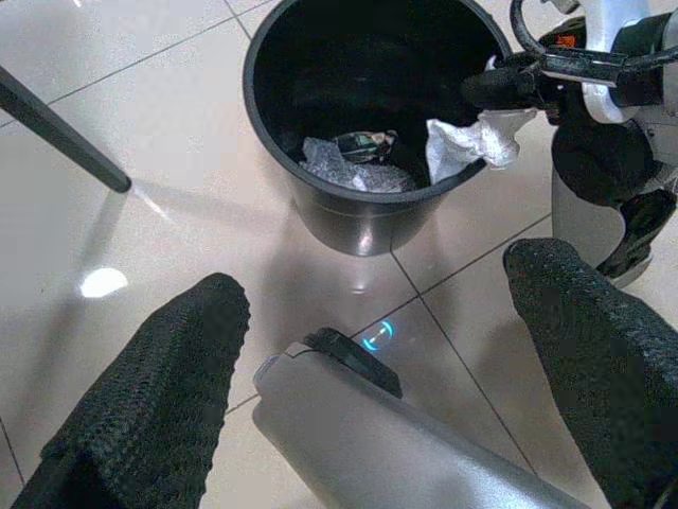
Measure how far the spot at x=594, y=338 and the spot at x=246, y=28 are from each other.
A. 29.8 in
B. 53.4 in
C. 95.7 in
A
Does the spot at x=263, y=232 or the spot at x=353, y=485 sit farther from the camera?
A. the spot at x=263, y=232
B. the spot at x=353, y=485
A
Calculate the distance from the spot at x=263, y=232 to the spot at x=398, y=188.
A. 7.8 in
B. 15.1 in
A
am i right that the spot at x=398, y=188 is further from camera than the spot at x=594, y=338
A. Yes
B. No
A
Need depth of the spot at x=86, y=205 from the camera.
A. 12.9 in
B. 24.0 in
B
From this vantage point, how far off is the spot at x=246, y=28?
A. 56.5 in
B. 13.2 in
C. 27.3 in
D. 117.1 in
C
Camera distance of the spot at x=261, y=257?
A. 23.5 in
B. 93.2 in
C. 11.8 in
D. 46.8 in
A
